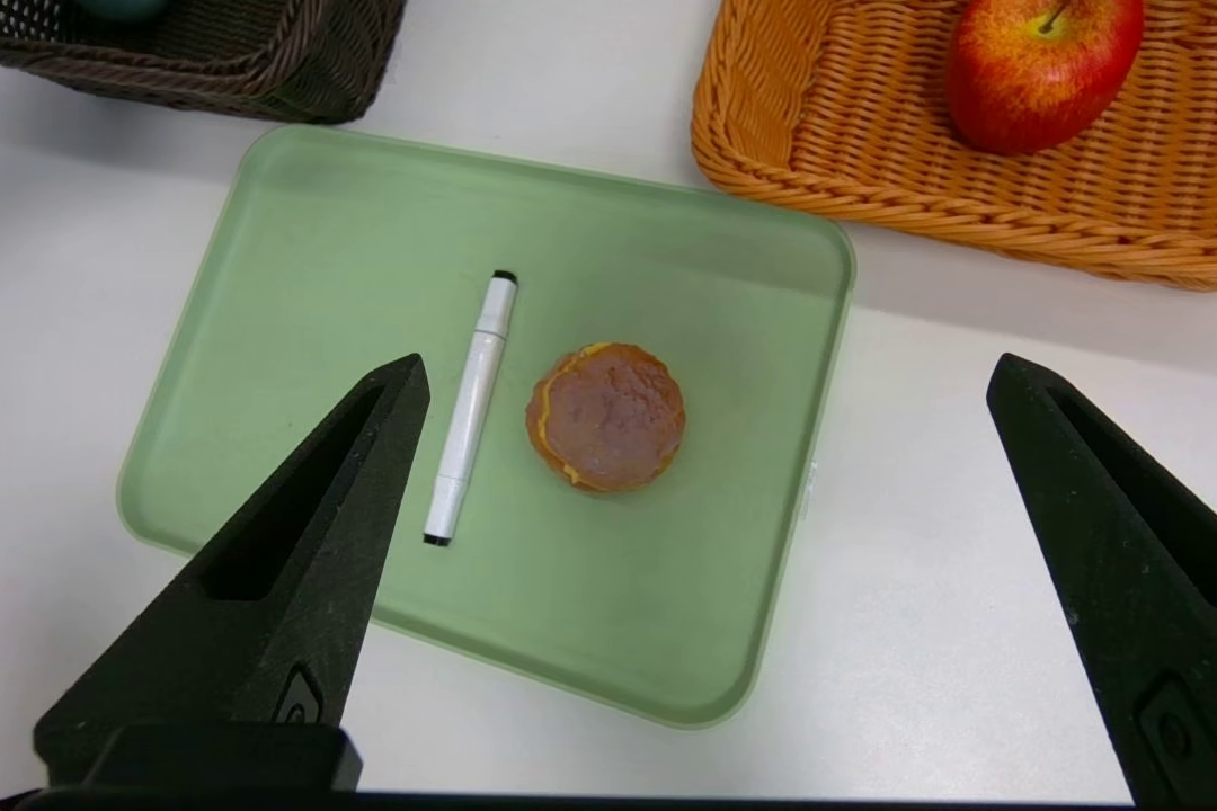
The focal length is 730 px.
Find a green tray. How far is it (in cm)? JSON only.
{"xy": [604, 593], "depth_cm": 37.4}
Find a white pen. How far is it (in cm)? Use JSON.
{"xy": [488, 341], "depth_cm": 40.2}
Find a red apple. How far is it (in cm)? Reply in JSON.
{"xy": [1039, 60], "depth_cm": 31.0}
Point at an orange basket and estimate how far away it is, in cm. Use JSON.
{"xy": [1195, 195], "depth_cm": 35.3}
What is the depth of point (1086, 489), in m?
0.091
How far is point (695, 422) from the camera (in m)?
0.385
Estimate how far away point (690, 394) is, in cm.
38.9
